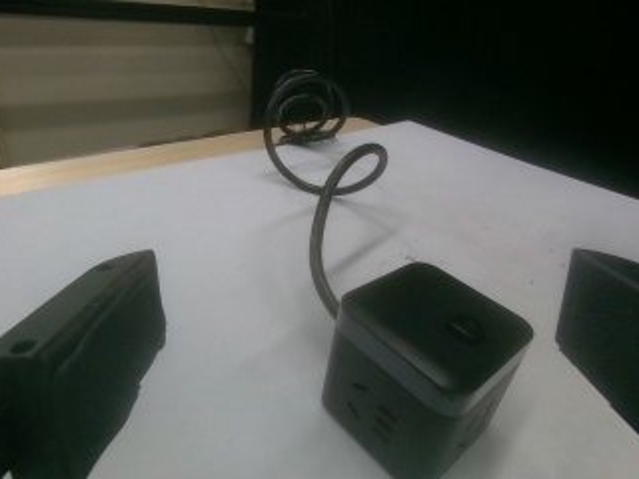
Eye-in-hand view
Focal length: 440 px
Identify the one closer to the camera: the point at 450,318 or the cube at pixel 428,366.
cube at pixel 428,366
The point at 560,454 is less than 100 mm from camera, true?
No
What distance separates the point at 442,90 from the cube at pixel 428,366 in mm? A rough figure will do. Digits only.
955
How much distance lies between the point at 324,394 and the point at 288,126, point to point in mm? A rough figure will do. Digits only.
364
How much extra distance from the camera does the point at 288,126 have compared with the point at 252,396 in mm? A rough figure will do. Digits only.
300
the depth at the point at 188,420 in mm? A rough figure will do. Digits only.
178
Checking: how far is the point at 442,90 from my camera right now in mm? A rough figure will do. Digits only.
985
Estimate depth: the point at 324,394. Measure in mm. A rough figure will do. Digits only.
188
